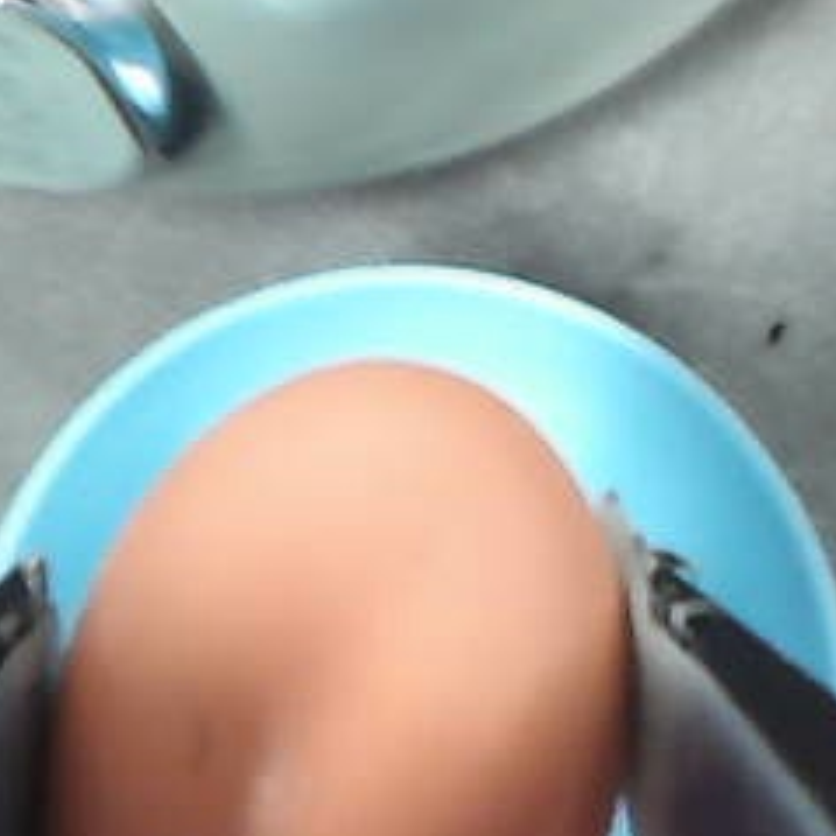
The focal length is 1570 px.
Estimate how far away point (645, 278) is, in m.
0.280
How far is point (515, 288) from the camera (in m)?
0.227
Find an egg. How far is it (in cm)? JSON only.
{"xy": [337, 739], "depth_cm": 10.0}
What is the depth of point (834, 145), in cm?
28.4
